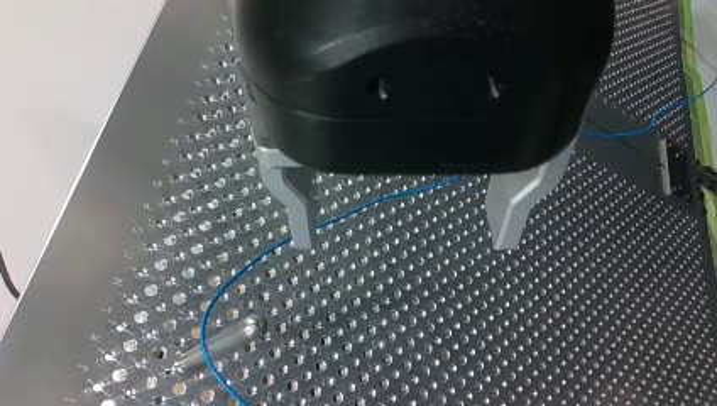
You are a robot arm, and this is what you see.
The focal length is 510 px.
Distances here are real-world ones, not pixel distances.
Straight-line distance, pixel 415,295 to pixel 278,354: 0.143 m.
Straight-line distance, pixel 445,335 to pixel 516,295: 0.109 m.
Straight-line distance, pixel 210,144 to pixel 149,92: 0.062 m.
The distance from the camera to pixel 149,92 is 0.417 m.
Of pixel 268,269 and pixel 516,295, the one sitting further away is pixel 516,295.
